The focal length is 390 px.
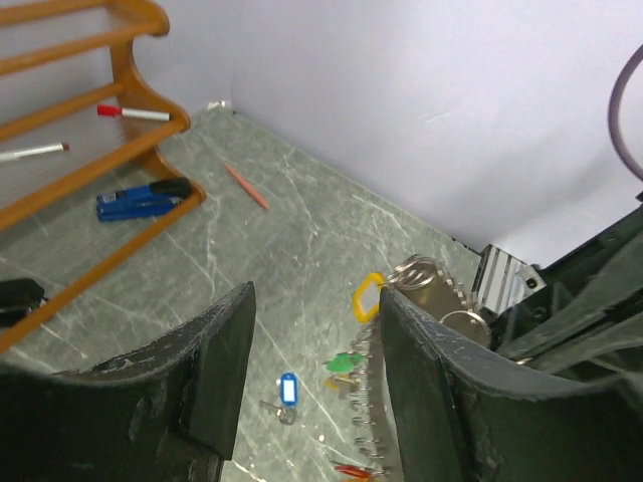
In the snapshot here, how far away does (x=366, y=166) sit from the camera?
3.000 feet

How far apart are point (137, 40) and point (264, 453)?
67.4 cm

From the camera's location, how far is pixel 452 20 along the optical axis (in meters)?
0.663

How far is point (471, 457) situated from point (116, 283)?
2.037 ft

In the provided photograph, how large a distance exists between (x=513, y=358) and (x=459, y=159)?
2.366 feet

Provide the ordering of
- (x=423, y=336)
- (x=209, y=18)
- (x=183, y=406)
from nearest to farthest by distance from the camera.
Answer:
1. (x=183, y=406)
2. (x=423, y=336)
3. (x=209, y=18)

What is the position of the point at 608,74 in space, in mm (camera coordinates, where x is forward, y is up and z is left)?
(609, 264, -451)

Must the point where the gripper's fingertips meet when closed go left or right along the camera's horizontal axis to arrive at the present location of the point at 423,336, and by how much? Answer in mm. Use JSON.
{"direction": "right", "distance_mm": 24}

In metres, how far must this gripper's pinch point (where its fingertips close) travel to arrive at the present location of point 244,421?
0.436

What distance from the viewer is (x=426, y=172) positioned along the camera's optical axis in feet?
2.797

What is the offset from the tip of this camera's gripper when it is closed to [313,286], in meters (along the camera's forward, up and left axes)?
(0.535, -0.056, 0.013)

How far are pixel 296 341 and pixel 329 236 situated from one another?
238 mm

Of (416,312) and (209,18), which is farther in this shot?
(209,18)

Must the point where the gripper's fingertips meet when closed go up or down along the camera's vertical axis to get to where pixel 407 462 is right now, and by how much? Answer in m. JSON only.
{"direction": "down", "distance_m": 0.036}

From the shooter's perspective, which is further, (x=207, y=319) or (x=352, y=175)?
(x=352, y=175)

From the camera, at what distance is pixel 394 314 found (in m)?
0.118

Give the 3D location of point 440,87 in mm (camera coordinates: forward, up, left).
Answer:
(737, 293, -226)

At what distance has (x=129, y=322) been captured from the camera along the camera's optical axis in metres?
0.555

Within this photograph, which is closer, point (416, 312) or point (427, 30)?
point (416, 312)

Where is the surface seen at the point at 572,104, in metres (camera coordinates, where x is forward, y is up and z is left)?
(0.655, 0.233, -0.423)

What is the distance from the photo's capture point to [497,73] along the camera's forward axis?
679 mm

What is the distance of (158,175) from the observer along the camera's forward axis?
0.724 m

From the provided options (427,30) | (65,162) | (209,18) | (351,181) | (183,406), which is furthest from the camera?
(351,181)

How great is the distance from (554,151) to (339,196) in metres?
0.416

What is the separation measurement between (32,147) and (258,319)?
0.385 metres

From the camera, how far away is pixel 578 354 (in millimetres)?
146

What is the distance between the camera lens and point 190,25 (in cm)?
73.7
